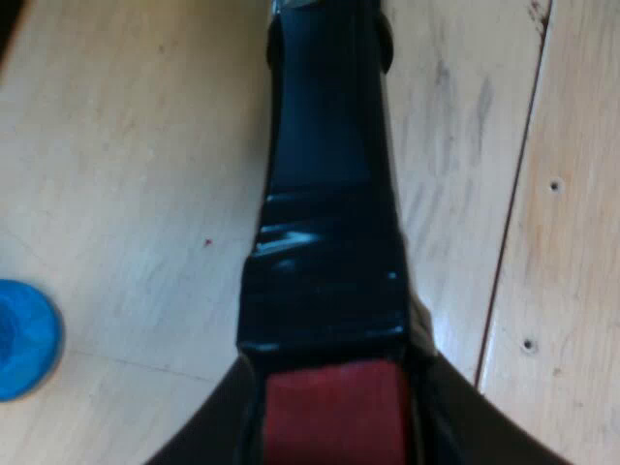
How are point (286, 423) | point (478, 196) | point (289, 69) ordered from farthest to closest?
point (478, 196) > point (289, 69) > point (286, 423)

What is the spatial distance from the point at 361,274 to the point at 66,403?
205 millimetres

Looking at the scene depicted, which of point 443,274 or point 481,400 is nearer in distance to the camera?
point 481,400

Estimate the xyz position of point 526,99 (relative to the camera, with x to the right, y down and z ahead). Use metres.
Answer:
(0.096, -0.068, 0.272)

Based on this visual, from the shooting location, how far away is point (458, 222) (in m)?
0.258

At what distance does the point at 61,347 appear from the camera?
25.2 centimetres

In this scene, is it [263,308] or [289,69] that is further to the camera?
[289,69]

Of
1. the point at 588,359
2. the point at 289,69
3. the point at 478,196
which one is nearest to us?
the point at 289,69

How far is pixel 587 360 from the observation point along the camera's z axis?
0.239 m

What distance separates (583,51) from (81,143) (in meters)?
0.238

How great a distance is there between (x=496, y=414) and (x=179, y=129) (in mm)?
226

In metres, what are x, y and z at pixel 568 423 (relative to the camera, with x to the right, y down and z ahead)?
(0.099, 0.070, 0.234)

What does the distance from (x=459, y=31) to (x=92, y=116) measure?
17.9 centimetres

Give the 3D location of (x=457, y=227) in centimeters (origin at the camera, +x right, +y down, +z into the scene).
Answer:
(6.1, -0.9, 25.7)

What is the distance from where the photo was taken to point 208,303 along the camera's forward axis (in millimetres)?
254

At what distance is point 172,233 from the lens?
0.263m

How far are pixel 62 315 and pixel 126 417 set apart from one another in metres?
0.053

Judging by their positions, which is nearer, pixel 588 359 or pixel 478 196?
pixel 588 359

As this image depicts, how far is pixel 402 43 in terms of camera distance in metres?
0.283

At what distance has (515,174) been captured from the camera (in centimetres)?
26.2

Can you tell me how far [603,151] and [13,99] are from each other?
0.901 ft

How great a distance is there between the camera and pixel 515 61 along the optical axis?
0.277m

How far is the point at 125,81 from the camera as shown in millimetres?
284
